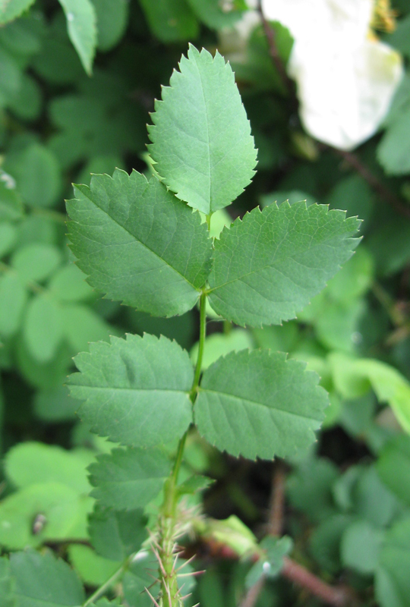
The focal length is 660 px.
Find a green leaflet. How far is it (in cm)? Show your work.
Pixel: (203, 134)
Edges: (193, 46), (209, 212)
Apparent size = √((209 − 193)² + (212 − 46)²) = 167 px
True size ≈ 3.4 cm
Distance = focal length × true size / apparent size = 660 × 3.4 / 167 = 13.4 cm
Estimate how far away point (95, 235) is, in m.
0.132
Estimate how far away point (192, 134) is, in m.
0.136
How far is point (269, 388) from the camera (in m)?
0.142
